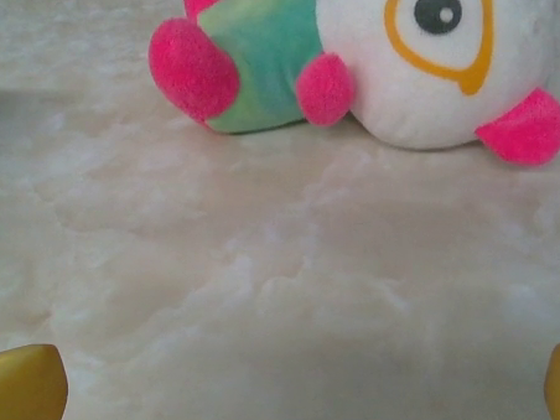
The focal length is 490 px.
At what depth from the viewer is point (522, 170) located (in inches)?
8.94

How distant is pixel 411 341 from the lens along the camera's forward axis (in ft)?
0.588

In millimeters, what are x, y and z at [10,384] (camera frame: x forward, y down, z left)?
(81, 28, 43)

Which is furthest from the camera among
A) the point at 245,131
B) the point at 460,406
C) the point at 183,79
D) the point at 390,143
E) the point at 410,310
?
the point at 245,131

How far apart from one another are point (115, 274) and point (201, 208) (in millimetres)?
48

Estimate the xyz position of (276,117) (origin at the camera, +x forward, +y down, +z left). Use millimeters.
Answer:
(248, -48, 1)

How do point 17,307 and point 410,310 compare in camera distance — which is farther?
point 17,307

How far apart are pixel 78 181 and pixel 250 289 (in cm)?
12.0

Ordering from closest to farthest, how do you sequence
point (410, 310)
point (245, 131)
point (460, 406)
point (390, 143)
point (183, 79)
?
point (460, 406)
point (410, 310)
point (183, 79)
point (390, 143)
point (245, 131)

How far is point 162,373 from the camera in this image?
0.184 metres

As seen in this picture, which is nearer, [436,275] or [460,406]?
[460,406]

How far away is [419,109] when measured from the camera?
8.00 inches

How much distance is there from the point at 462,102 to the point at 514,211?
0.182 ft

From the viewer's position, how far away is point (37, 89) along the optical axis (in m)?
0.327

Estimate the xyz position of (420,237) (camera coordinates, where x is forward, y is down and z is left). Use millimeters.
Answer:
(209, 12, -61)

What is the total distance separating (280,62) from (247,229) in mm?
80

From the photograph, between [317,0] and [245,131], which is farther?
[245,131]

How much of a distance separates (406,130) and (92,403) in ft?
0.544

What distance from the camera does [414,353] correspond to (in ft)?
0.577

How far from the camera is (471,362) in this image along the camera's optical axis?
0.171 meters

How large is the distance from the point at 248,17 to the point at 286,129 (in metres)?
0.063

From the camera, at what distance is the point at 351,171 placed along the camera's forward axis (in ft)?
0.790

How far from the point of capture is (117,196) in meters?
0.249
